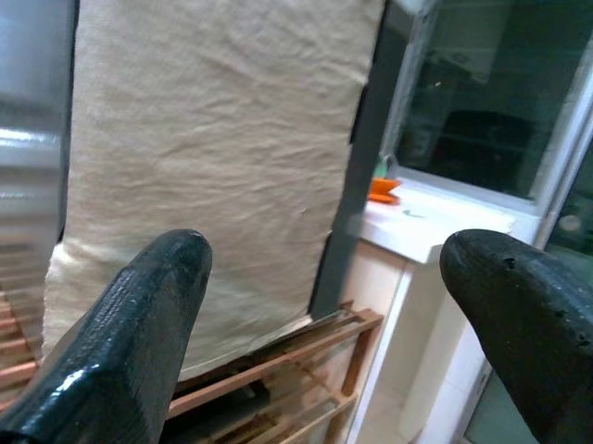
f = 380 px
the spot at (321,174) depth (from camera)	44.1 cm
camera range to the spot at (126,81)	26.4 cm
viewer distance to the spot at (188,191)	31.9 cm
Distance (the spot at (188,191), the spot at (406,19))	37.1 cm
the spot at (582,353) compared to the spot at (239,30), nearer	The spot at (582,353)
direct distance the spot at (321,174)–the spot at (183,76)	20.1 cm
the spot at (183,76) depth from viewpoint	28.9 cm
the spot at (406,19) observed depth	48.1 cm
